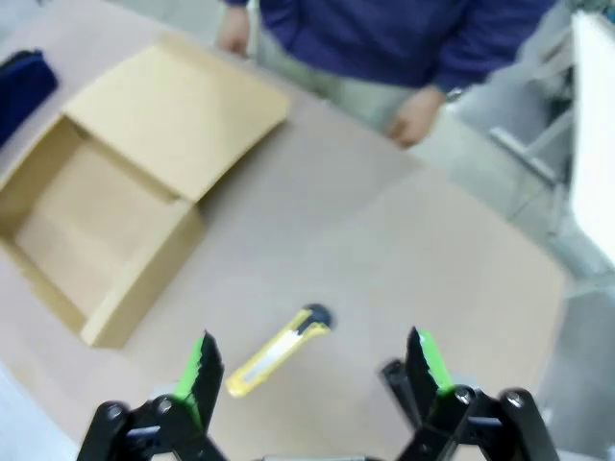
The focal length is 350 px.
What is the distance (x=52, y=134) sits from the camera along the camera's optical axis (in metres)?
0.350

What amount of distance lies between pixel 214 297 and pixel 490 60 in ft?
1.648

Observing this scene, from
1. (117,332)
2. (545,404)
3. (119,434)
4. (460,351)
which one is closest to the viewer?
(119,434)

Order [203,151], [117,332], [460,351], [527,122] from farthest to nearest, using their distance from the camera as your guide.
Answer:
[527,122] → [460,351] → [203,151] → [117,332]

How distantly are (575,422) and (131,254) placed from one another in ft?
6.397

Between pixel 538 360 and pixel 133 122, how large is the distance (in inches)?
24.70

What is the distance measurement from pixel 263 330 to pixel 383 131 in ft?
1.617

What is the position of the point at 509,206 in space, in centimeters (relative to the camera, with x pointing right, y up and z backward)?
(98.4, 15.2, -151.0)

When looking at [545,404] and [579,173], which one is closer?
[579,173]

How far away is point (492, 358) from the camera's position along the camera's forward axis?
1.327 feet

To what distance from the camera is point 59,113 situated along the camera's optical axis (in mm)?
347

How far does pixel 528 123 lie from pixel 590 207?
1.499 meters

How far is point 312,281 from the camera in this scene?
41.3 centimetres

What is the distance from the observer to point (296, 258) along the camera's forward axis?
420 mm

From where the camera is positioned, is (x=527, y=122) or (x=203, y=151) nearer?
(x=203, y=151)

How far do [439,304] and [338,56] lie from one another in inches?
15.97

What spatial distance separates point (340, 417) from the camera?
0.365 m

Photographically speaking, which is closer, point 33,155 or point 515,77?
point 33,155

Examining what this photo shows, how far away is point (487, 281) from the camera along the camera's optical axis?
43.9cm

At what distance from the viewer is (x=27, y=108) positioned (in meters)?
0.412

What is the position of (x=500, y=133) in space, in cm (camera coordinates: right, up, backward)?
(100.9, 54.8, -159.3)

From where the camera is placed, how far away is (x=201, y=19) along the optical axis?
162.0 centimetres

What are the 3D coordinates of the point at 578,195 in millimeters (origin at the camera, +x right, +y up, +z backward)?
(523, 83, -528)
